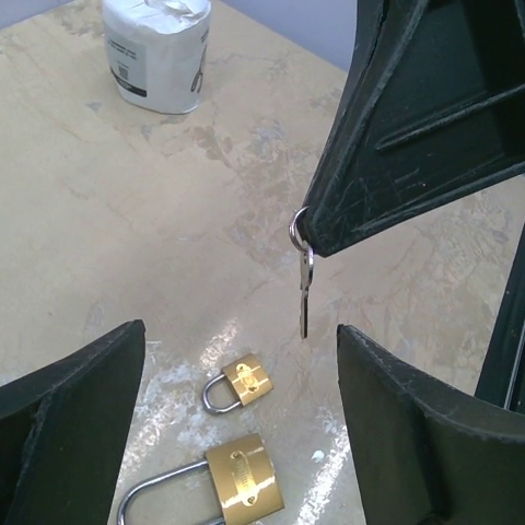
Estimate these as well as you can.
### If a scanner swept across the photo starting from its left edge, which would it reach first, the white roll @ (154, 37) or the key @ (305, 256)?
The white roll

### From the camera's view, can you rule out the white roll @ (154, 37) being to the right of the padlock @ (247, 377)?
Yes

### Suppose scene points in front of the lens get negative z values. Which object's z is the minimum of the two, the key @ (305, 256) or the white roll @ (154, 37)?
The white roll

